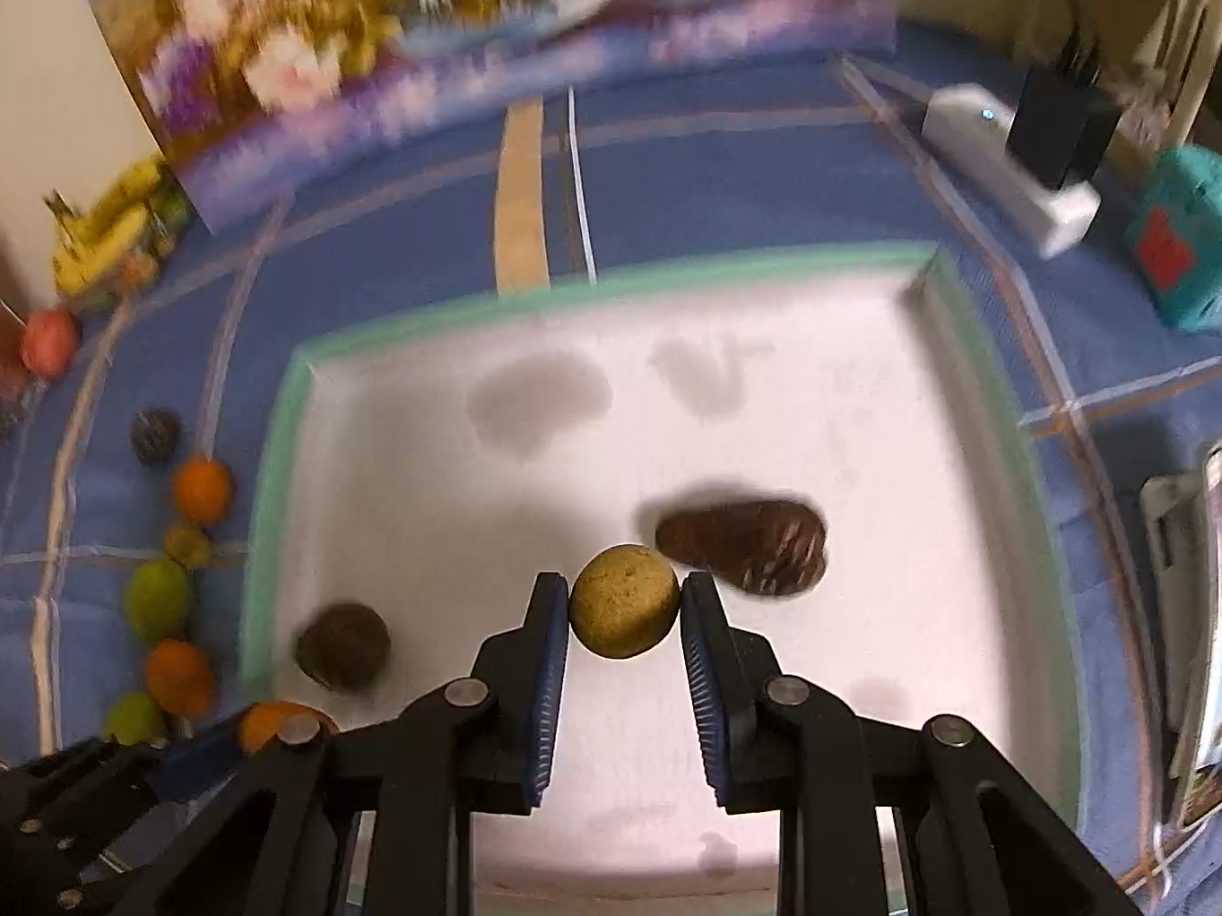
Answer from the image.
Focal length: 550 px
(1) I need the width of the small yellow-brown round fruit near (624,612). No need to be exact.
Solution: approx. 1 inch
(2) Identify whichever of the power strip near (1009,177) and the small yellow-brown round fruit near (624,612) lies farther from the camera.
Solution: the power strip
